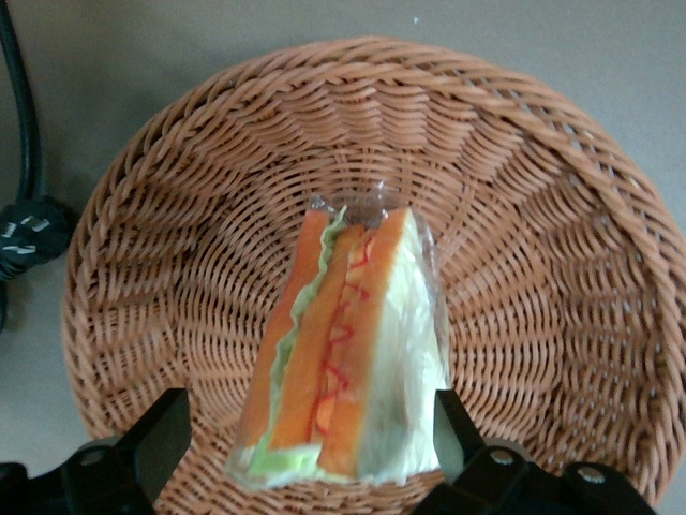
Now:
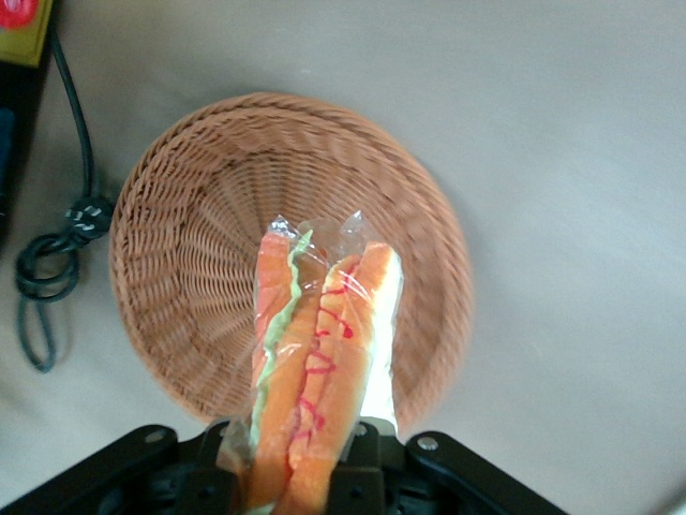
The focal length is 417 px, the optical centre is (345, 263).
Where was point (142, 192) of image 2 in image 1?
[128, 201]
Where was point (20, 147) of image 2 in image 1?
out of view
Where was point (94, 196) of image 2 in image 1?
[38, 199]
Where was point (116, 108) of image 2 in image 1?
[84, 59]
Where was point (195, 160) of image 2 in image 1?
[226, 151]
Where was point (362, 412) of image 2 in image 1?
moved
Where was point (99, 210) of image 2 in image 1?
[45, 223]
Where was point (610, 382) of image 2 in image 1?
out of view
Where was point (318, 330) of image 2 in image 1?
moved
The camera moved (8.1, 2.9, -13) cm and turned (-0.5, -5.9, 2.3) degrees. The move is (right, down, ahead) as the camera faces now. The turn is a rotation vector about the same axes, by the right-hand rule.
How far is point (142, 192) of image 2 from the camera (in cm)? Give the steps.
Match in image 1: (128, 201)
Lens distortion: small
With the camera's turn undone = (128, 201) rotated by (0.5, 5.9, -2.3) degrees = (178, 208)
Parallax in x = 178 - 142 = 36 px
Pixels from centre = 178 - 345 = -167 px
Depth = (focal length * move right - pixels from centre * move ahead) / parallax = (417 * 8.1 - (-167) * (-13)) / 36 = (3377.7 - 2171) / 36 = 1206.7 / 36 = 33.5 cm
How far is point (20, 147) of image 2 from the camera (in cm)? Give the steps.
Match in image 1: out of view, so can't triangulate
Depth by eye: about 39.7 cm
